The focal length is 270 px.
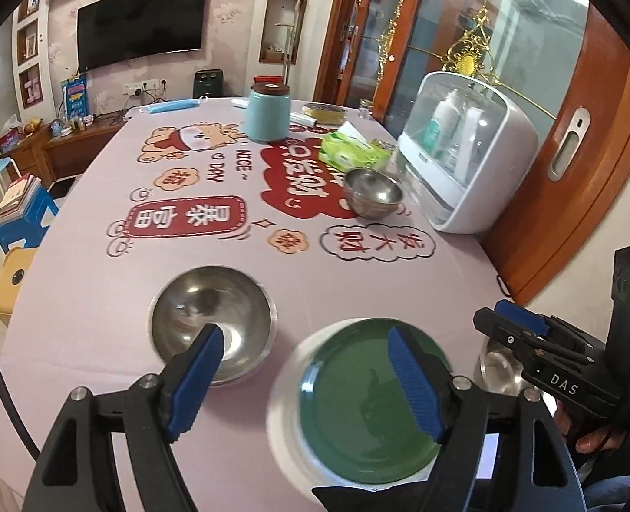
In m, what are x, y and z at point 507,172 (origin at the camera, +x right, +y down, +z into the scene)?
(0.337, -0.145, 0.360)

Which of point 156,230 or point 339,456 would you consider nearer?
point 339,456

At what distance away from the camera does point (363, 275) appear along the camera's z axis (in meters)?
0.383

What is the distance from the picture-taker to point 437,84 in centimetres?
43.6

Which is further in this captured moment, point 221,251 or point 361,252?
point 361,252

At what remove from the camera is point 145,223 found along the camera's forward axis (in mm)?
368

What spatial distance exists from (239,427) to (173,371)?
19.5 cm

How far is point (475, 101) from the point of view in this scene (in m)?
0.373

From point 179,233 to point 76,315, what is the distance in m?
0.202

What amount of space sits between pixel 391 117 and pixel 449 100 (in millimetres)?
463

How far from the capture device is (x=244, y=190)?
18.17 inches

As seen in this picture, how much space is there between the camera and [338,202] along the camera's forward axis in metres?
0.490

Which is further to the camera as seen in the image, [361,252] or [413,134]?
[413,134]

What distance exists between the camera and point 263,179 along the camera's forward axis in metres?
0.496

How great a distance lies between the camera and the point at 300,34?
1476 mm

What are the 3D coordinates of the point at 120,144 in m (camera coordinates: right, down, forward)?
(-0.509, -0.297, 0.520)

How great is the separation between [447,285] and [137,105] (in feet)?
7.918

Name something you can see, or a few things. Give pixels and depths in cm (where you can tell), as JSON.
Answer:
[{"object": "pink-sided steel bowl", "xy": [214, 313], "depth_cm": 25.7}, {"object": "wooden door", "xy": [572, 170]}, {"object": "green tissue pack", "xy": [347, 152], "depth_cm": 52.5}, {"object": "teal canister", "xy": [268, 113], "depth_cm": 54.4}, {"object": "green plate", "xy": [361, 408], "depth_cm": 22.6}, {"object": "clear door", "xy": [464, 156]}]
